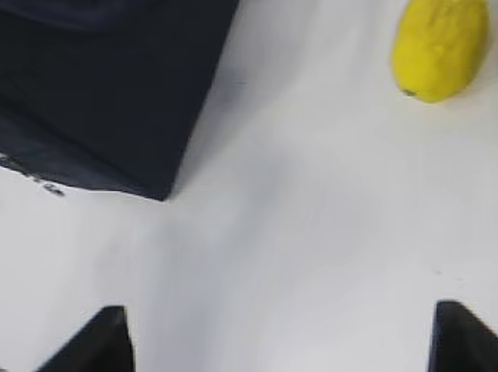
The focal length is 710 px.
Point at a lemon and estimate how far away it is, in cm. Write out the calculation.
Pixel: (440, 41)
Opposite edges: (398, 28), (484, 52)
Apparent size = √((484 - 398)² + (52 - 28)²) = 89 px
Real size ≈ 4.7 cm
Depth = focal length × real size / apparent size = 710 × 4.7 / 89 = 37.5 cm
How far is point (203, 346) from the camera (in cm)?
44.6
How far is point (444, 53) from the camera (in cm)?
37.6
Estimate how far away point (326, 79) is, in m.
0.463
